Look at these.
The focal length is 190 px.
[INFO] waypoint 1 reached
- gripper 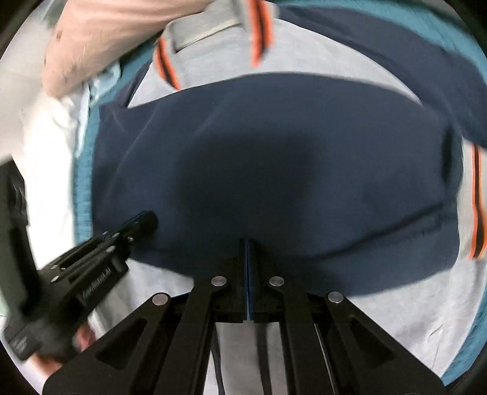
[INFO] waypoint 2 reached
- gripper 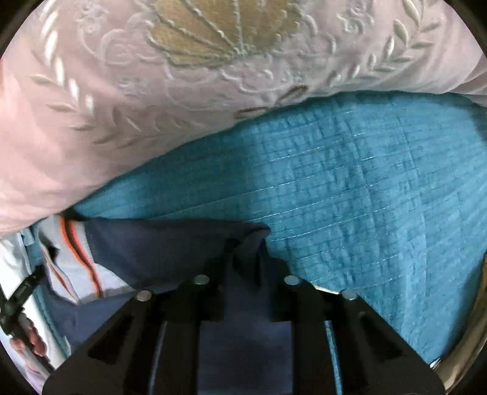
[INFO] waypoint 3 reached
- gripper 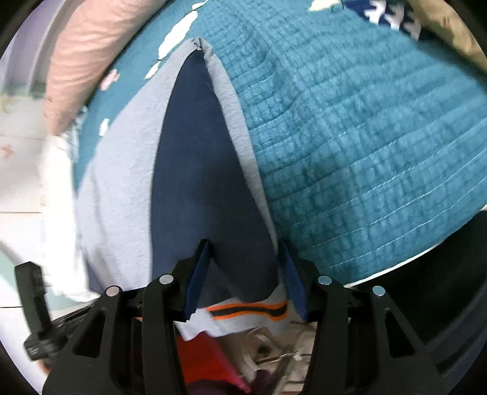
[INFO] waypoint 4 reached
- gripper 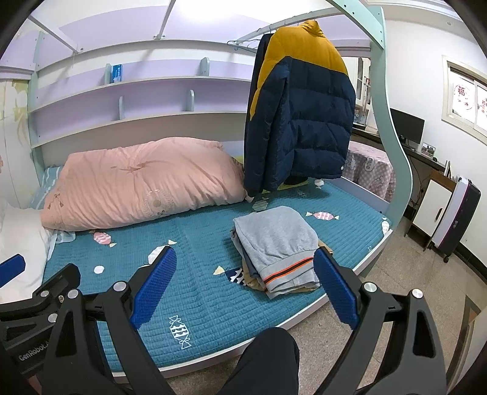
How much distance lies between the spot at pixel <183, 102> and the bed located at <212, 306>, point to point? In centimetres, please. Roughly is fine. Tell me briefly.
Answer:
Close to 121 cm.
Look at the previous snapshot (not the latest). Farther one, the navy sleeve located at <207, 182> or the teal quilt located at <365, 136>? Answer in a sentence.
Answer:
I'd go with the navy sleeve.
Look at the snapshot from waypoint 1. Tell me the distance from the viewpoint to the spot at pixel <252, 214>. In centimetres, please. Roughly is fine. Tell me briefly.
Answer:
12 cm from the camera.
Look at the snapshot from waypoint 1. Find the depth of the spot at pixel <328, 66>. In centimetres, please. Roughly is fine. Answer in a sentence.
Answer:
The depth is 11 cm.
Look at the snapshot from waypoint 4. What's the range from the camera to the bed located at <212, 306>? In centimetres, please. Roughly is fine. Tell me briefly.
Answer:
Somewhere near 44 cm.
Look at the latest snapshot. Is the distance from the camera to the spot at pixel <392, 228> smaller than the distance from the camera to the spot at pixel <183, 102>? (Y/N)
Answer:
Y
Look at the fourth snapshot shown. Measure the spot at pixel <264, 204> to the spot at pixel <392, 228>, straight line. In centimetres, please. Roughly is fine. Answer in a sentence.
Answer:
My estimate is 77 cm.
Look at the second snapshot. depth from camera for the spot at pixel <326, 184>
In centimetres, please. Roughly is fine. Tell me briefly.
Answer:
12 cm from the camera.
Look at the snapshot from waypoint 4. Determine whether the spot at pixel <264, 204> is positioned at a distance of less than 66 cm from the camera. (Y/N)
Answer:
N
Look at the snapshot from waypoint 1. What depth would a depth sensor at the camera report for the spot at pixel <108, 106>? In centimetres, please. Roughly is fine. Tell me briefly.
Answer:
Somewhere near 21 cm.
